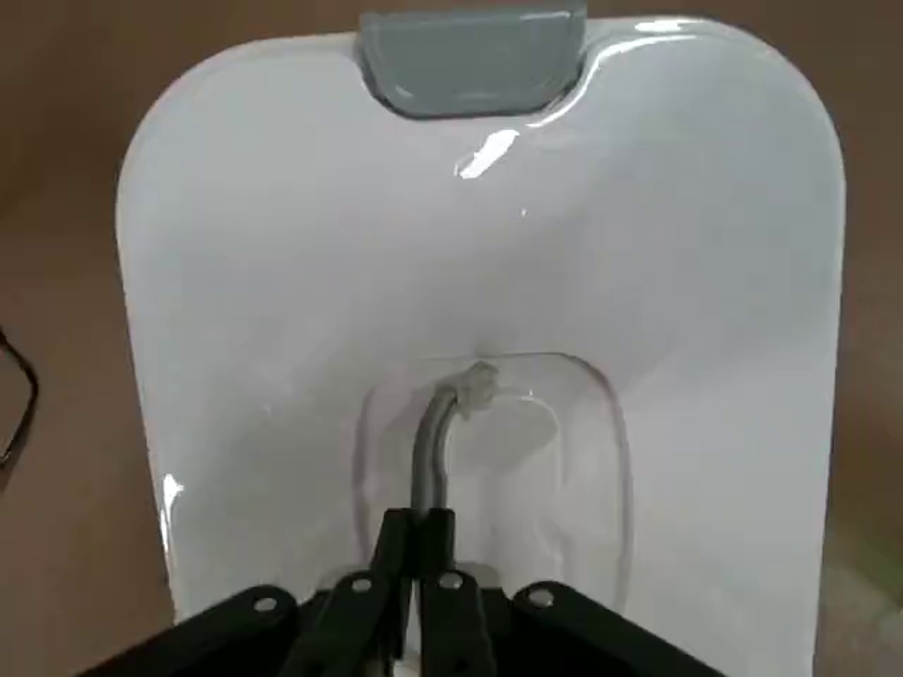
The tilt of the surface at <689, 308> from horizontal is 3 deg.
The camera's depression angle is 74 deg.
